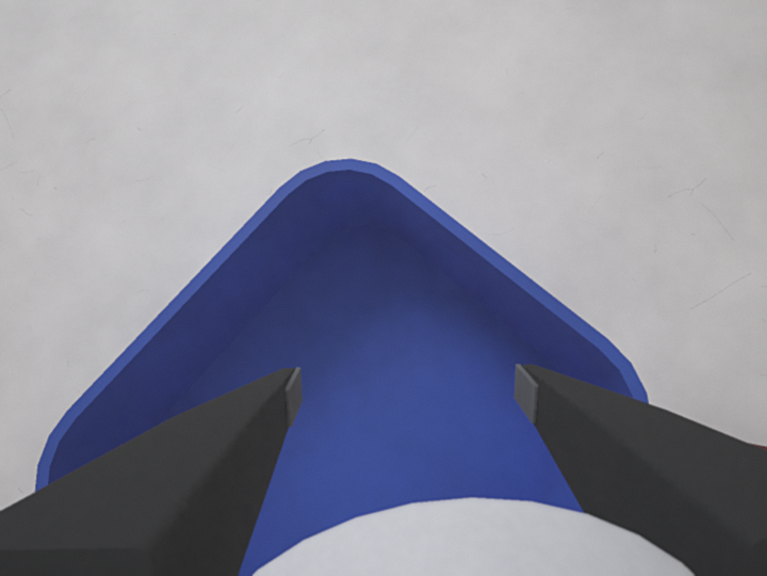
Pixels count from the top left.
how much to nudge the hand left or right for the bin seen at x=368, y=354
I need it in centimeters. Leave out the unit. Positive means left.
+1.8

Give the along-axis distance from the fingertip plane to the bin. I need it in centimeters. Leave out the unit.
14.7

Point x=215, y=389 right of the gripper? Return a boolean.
False

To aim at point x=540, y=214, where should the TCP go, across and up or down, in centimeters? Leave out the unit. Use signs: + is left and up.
(-10.4, +4.9)

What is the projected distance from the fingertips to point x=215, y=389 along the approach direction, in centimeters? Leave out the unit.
14.6

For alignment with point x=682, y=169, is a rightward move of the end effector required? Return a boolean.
True

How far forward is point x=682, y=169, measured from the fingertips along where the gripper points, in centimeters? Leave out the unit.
18.1

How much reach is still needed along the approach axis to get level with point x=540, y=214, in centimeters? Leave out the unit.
17.7

